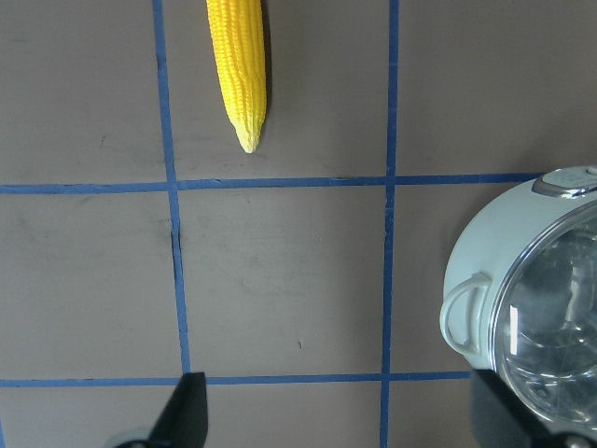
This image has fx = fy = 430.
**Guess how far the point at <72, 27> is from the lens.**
The depth is 0.438 m.

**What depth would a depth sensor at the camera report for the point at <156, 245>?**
About 0.486 m.

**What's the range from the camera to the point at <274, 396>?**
It's about 0.526 m away.

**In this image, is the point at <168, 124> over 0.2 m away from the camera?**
yes

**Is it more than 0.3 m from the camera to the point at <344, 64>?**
yes

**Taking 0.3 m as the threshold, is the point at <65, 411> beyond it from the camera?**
yes

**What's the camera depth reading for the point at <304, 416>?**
The depth is 0.532 m.

